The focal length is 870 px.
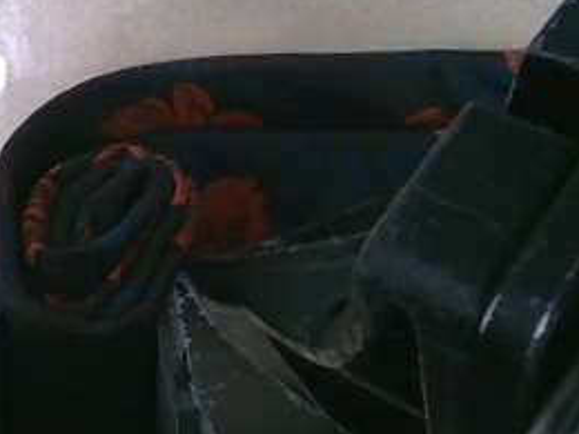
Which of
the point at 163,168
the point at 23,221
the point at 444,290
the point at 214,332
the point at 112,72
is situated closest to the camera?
the point at 444,290

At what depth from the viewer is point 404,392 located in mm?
110

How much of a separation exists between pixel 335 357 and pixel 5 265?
0.158 feet

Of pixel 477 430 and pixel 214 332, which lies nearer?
pixel 477 430

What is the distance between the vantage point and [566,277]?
75 millimetres

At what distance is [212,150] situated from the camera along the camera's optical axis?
7.37 inches

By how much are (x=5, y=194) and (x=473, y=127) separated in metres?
0.08

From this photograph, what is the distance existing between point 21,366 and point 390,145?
0.352 ft

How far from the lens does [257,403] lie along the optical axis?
0.09 meters

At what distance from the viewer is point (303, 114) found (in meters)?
0.20

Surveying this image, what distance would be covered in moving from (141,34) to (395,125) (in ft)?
0.20

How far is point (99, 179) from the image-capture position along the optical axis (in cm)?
15.2

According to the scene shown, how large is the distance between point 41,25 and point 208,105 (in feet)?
0.13

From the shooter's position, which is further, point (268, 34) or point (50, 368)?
point (268, 34)

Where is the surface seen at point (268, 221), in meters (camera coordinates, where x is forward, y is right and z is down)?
(0.194, -0.005, 0.001)

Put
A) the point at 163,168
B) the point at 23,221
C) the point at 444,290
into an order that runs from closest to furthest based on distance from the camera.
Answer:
1. the point at 444,290
2. the point at 23,221
3. the point at 163,168

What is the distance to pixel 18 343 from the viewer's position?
0.374 feet

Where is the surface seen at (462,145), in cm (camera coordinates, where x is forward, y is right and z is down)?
(8.6, 1.6, -0.7)

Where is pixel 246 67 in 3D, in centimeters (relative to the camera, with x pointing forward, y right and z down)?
(18.7, -0.9, -3.2)

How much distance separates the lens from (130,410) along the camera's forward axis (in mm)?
125

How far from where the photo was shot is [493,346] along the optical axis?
7.6 centimetres

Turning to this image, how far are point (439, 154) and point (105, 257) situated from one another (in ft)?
0.20

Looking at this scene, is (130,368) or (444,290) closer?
(444,290)
